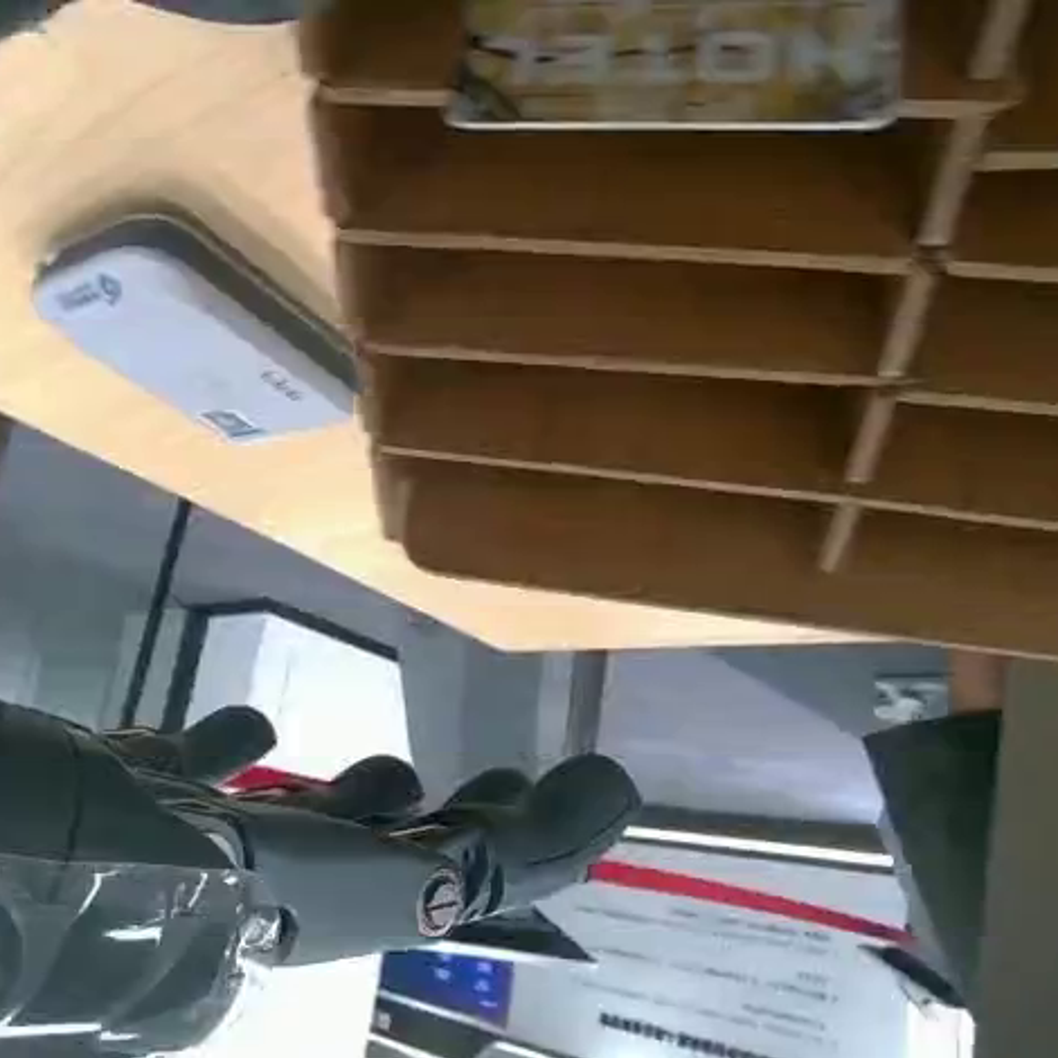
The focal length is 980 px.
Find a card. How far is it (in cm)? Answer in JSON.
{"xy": [676, 55], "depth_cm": 14.5}
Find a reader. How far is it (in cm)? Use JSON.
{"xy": [187, 338], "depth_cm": 38.2}
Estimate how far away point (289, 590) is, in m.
3.660
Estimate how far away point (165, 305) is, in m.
0.362
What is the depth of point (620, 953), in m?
7.419
